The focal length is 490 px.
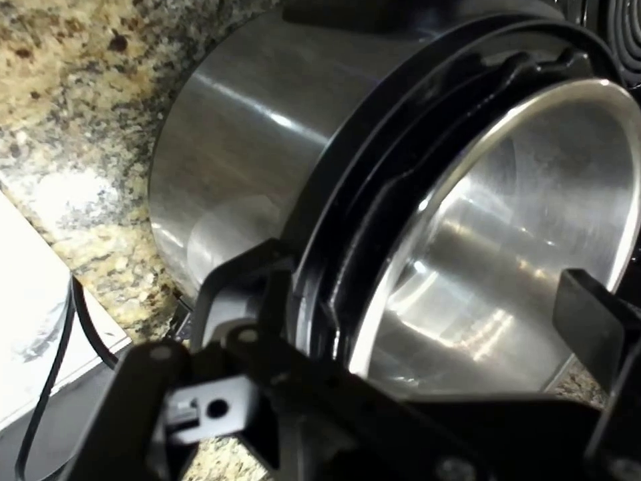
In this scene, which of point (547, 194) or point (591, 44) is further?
point (547, 194)

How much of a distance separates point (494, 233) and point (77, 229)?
0.872 ft

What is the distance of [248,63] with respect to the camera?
0.26 meters

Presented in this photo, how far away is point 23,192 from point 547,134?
0.29 m

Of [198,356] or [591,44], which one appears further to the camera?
[591,44]

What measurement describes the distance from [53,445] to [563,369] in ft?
1.51

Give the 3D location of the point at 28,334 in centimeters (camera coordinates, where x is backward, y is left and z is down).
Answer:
(-45.9, 26.7, 8.6)

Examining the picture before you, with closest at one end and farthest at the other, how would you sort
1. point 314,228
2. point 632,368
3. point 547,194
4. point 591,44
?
point 632,368 < point 314,228 < point 591,44 < point 547,194

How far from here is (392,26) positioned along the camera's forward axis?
0.20 m

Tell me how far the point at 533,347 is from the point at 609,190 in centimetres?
10.3

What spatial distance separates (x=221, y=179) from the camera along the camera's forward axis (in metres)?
0.25

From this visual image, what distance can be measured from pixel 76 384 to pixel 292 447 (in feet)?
1.60

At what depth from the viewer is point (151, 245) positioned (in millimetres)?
337

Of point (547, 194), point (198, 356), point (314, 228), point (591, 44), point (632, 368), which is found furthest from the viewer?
point (547, 194)

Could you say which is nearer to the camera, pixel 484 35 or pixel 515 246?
pixel 484 35

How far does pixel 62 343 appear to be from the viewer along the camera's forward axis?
458mm

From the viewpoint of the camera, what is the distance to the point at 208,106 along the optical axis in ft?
0.87

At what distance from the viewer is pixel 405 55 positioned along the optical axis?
0.621 feet

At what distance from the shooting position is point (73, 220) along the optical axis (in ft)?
0.99

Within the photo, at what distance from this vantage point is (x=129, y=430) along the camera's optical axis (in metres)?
0.09

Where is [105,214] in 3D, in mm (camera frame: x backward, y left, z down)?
(-311, 134, -16)

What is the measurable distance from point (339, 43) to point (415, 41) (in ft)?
0.14

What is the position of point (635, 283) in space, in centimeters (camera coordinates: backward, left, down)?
(-47.5, -31.3, 4.3)
